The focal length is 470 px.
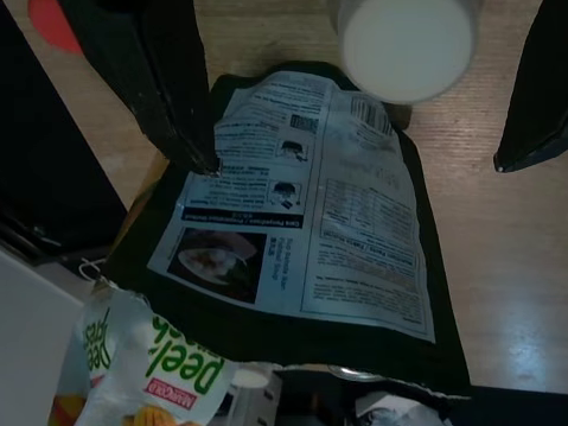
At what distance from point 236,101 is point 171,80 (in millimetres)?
172

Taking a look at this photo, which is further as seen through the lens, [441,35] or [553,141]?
[441,35]

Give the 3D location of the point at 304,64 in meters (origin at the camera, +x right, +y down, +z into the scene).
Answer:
(0.011, -0.081, 0.259)

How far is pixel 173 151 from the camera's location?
9.2cm

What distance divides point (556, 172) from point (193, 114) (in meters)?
0.290

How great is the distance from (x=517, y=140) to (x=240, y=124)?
0.490 feet

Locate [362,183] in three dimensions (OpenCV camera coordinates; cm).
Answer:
(3.6, -1.4, 21.5)

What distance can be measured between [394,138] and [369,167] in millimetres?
43

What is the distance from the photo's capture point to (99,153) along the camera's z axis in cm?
36.1

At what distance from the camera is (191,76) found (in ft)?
0.288

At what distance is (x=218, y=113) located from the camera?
0.243 metres

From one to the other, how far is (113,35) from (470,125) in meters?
0.254

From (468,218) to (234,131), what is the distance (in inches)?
8.29

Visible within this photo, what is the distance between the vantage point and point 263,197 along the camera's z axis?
0.642ft

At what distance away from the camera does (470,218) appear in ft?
1.138

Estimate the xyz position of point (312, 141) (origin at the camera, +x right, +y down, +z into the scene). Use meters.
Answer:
(0.013, -0.033, 0.221)

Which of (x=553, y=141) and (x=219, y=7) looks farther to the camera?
(x=219, y=7)

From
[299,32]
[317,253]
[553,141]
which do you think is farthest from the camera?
[299,32]

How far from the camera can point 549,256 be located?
0.374m

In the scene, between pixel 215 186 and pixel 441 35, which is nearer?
pixel 441 35

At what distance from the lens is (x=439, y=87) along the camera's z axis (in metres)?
0.137

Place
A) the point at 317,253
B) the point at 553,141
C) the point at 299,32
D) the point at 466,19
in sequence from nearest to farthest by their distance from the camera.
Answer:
the point at 553,141
the point at 466,19
the point at 317,253
the point at 299,32

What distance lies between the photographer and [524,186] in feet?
1.030
